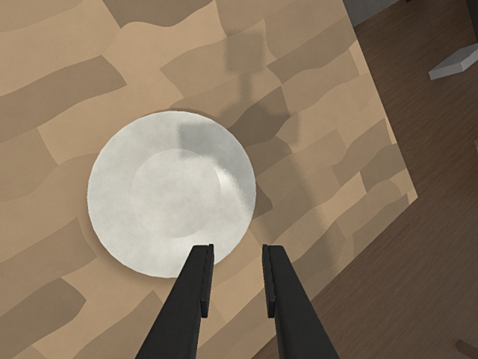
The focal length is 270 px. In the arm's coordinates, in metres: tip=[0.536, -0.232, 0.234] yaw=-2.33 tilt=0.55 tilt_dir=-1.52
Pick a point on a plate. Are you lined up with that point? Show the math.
Plate: at (170, 191)
Spot straight below the gripper: (162, 194)
Offset right in the image ~ 0.009 m
Offset up in the image ~ 0.003 m
Image right, in the arm's axes = (cos(yaw), sin(yaw)) = (cos(-2.33), sin(-2.33)) = (-0.688, -0.725)
Image up, in the arm's axes = (-sin(yaw), cos(yaw)) = (0.725, -0.688)
Move = offset right * image right + offset up * image up = 0.009 * (-0.688, -0.725) + 0.003 * (0.725, -0.688) = (-0.004, -0.009) m
New position = tip + move = (0.536, -0.232) + (-0.004, -0.009) = (0.532, -0.241) m
Length of the move = sqrt((-0.004)**2 + (-0.009)**2) = 0.010 m
Lined up (within 0.02 m)? 0.010 < 0.02, so yes
